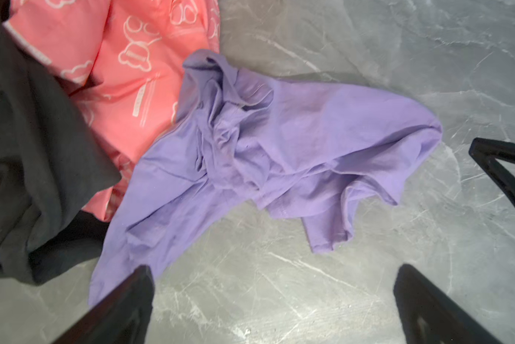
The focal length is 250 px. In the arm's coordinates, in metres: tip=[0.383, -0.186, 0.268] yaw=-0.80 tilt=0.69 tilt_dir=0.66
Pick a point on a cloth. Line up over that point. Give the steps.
Cloth: pixel (303, 147)
Going straight down, the gripper lands at: (258, 220)
Error right in the image ≈ 0.055 m
Error up in the image ≈ 0.086 m
Image right, in the arm's axes = (cos(yaw), sin(yaw)) = (cos(-0.80), sin(-0.80)) = (0.697, -0.717)
Image up, in the arm's axes = (-sin(yaw), cos(yaw)) = (0.717, 0.697)
Move = error right × image right + error up × image up = 0.055 × (0.697, -0.717) + 0.086 × (0.717, 0.697) = (0.100, 0.021) m
Target = tip + move = (0.383, -0.186) + (0.100, 0.021) = (0.483, -0.165) m
Length of the move = √(0.100² + 0.021²) = 0.102 m
Lined up to begin with (within 0.02 m)? 0.102 ≥ 0.02, so no
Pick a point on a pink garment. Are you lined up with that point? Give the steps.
Pink garment: pixel (115, 5)
Going straight down, the gripper lands at: (258, 220)
Error right in the image ≈ -0.162 m
Error up in the image ≈ 0.223 m
Image right, in the arm's axes = (cos(yaw), sin(yaw)) = (cos(-0.80), sin(-0.80)) = (0.697, -0.717)
Image up, in the arm's axes = (-sin(yaw), cos(yaw)) = (0.717, 0.697)
Move = error right × image right + error up × image up = -0.162 × (0.697, -0.717) + 0.223 × (0.717, 0.697) = (0.047, 0.272) m
Target = tip + move = (0.383, -0.186) + (0.047, 0.272) = (0.430, 0.086) m
Length of the move = √(0.047² + 0.272²) = 0.276 m
Lined up (within 0.02 m)? 0.276 ≥ 0.02, so no
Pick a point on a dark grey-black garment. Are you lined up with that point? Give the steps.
Dark grey-black garment: pixel (31, 177)
Going straight down, the gripper lands at: (258, 220)
Error right in the image ≈ -0.187 m
Error up in the image ≈ 0.045 m
Image right, in the arm's axes = (cos(yaw), sin(yaw)) = (cos(-0.80), sin(-0.80)) = (0.697, -0.717)
Image up, in the arm's axes = (-sin(yaw), cos(yaw)) = (0.717, 0.697)
Move = error right × image right + error up × image up = -0.187 × (0.697, -0.717) + 0.045 × (0.717, 0.697) = (-0.098, 0.165) m
Target = tip + move = (0.383, -0.186) + (-0.098, 0.165) = (0.285, -0.021) m
Length of the move = √((-0.098)² + 0.165²) = 0.192 m
Lined up (within 0.02 m)? 0.192 ≥ 0.02, so no
